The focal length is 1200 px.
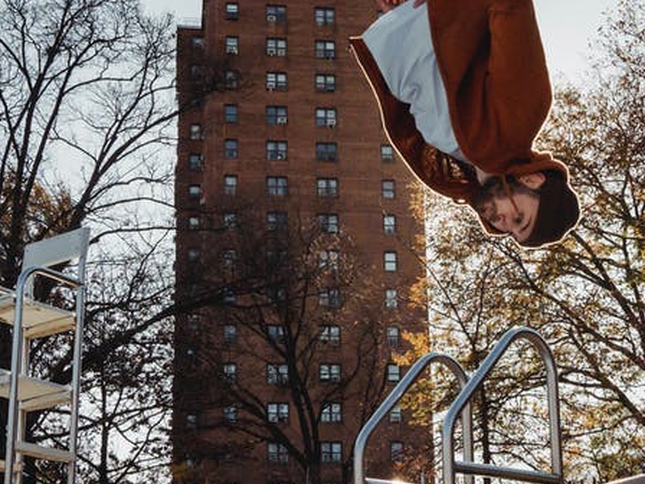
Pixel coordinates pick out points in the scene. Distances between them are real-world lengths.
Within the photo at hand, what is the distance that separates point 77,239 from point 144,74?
19752mm

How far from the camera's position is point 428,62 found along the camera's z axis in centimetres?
443

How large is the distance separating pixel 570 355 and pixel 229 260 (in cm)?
963

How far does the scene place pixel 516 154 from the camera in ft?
14.3

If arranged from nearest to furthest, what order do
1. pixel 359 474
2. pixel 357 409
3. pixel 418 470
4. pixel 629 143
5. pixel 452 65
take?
pixel 452 65
pixel 359 474
pixel 629 143
pixel 418 470
pixel 357 409

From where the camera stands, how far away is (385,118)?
4774 millimetres

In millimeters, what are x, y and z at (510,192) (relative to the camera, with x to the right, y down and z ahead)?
(703, -187, 4453)

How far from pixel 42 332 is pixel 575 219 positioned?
6762 mm

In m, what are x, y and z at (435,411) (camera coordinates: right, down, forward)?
(2.56, 3.83, 26.98)

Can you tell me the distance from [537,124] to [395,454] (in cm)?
5963

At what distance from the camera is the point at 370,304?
45.6 meters

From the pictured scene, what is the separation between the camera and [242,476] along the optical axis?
73.4 metres

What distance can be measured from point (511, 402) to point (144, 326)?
8.58 metres

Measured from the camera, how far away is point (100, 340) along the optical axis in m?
27.8

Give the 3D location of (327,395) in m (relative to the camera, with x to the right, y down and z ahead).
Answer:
(0.21, 5.31, 41.71)

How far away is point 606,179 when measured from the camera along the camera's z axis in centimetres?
2687

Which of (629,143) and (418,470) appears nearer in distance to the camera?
(629,143)

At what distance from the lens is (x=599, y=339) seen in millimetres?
26174

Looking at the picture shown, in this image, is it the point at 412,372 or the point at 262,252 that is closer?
the point at 412,372

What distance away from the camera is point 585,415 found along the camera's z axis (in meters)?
27.4

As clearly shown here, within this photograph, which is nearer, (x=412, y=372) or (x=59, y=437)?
(x=412, y=372)

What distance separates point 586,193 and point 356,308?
2071 centimetres

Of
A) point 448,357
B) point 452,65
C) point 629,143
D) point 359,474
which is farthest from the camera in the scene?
point 629,143
